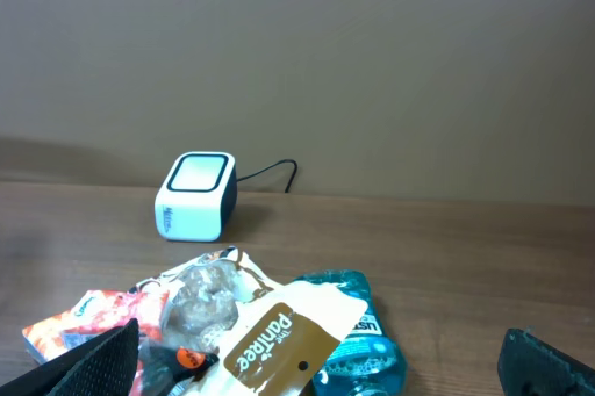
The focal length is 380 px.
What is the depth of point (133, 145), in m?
0.641
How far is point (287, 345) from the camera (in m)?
0.288
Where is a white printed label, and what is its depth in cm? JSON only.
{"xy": [366, 326], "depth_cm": 30.6}
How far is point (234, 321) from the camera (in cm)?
31.4
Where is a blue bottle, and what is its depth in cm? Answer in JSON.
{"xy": [357, 381], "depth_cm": 26.8}
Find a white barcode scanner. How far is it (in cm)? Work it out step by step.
Pixel: (196, 196)
Opposite edges: (156, 196), (236, 196)
Span in pixels = 236 - 156 = 80 px
Real span ≈ 10.6 cm
Distance = focal length × real span / span in pixels = 380 × 10.6 / 80 = 50.4 cm
